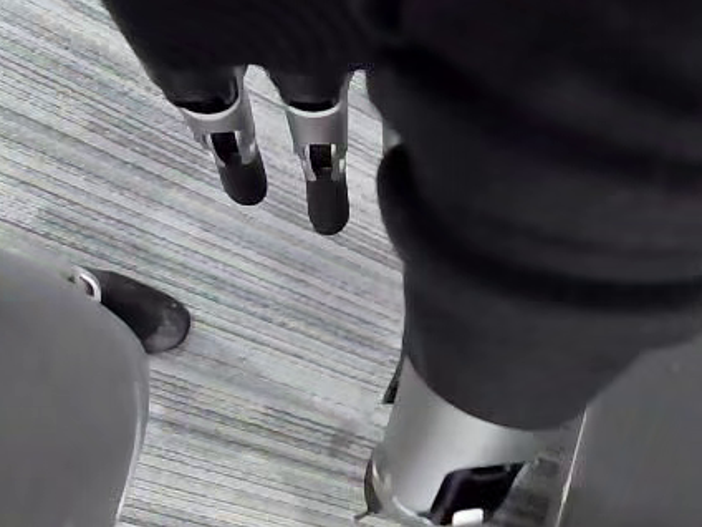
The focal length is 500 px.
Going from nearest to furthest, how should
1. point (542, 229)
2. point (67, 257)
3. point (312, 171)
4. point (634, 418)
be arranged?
point (542, 229) → point (312, 171) → point (634, 418) → point (67, 257)

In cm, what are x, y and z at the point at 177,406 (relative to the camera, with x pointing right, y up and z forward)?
(-19.2, -16.1, 56.3)

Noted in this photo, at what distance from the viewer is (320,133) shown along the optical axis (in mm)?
159

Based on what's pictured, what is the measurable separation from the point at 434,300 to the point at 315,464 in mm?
580

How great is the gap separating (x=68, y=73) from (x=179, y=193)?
0.176 metres

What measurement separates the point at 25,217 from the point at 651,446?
0.633 metres

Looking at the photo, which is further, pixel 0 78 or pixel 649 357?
pixel 0 78

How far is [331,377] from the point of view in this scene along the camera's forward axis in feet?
2.012

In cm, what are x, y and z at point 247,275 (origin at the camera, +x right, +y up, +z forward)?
(-12.1, -1.6, 59.4)

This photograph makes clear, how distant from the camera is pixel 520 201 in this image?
6.0 cm

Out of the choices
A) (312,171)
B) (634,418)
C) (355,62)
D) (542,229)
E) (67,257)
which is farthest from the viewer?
(67,257)

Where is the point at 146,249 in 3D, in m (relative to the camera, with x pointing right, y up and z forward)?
(-0.225, 0.014, 0.572)

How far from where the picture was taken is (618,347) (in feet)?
0.224

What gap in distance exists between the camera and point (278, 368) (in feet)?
1.952

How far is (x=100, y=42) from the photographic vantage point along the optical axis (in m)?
0.603

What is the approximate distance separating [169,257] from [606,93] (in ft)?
1.887

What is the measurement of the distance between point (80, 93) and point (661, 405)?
65.2 cm

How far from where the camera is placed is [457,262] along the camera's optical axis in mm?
69

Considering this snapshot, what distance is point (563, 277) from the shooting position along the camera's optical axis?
63 millimetres

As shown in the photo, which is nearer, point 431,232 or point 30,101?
point 431,232

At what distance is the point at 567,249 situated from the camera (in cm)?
6.0

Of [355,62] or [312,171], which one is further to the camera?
[312,171]
